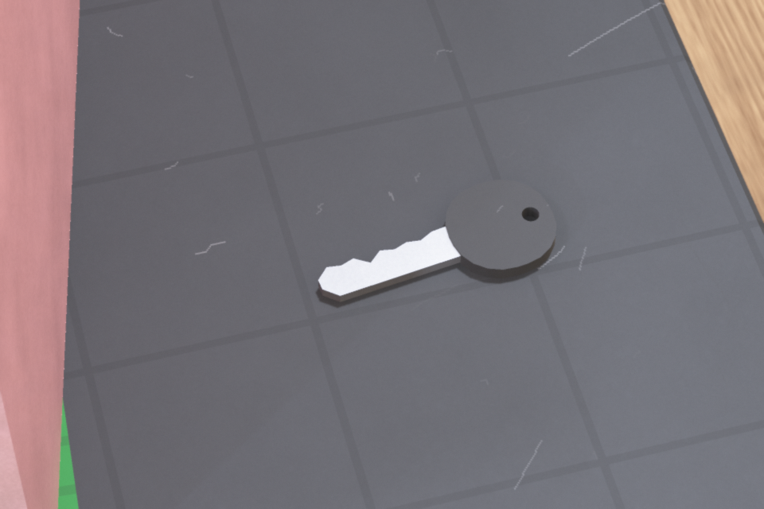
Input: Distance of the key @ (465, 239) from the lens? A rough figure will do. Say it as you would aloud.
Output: twenty-one inches
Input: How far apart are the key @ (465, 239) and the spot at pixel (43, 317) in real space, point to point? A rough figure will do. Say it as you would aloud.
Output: four inches
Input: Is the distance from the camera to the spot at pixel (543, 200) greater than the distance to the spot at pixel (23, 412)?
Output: yes
